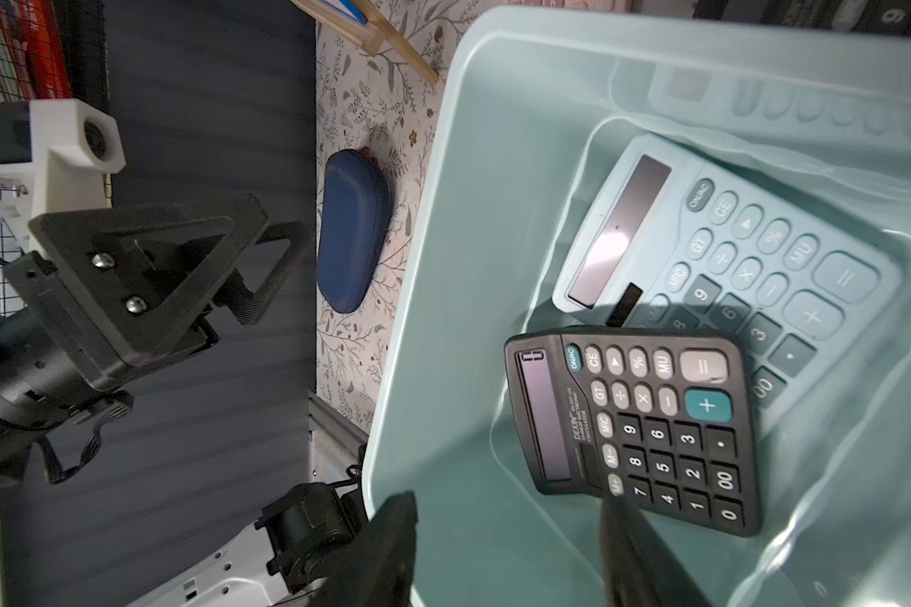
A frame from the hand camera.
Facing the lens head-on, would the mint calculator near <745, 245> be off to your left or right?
left
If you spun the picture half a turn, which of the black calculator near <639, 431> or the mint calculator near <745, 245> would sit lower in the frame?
the mint calculator
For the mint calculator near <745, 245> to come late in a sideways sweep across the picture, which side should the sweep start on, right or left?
left
